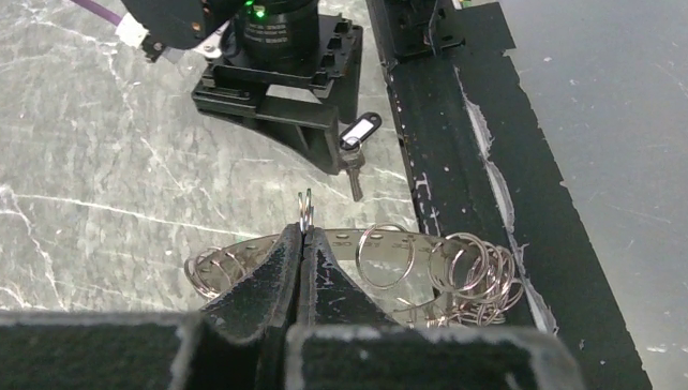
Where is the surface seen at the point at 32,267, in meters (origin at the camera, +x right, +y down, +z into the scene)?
(-0.302, 0.070, 0.436)

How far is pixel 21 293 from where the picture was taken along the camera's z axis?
42.6cm

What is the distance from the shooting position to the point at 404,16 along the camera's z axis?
1.553 ft

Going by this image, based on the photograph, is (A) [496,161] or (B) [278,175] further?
(B) [278,175]

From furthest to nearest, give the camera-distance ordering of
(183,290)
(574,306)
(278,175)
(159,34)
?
(278,175) > (183,290) > (574,306) > (159,34)

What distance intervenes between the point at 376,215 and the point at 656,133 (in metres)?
0.235

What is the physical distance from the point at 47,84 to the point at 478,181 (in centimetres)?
52.6

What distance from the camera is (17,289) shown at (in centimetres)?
42.9

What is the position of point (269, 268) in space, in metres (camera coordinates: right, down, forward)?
(-0.017, 0.016, 0.104)

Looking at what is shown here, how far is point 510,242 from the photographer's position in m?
0.359

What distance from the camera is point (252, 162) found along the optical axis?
0.443 meters

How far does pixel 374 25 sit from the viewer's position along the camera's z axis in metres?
0.502

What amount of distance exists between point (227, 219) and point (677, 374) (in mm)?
352

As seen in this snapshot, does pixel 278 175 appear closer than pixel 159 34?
No

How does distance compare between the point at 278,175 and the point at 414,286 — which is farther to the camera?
the point at 278,175

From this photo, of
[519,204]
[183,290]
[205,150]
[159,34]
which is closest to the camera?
[159,34]

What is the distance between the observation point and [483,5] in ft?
1.545

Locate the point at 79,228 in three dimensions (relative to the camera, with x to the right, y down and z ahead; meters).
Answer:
(-0.261, 0.033, 0.446)

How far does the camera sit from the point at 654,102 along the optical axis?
391mm

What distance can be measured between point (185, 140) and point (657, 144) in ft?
1.394

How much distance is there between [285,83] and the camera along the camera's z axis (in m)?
0.306

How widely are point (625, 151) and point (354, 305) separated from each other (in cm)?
37.2

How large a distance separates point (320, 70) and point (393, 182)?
0.451ft
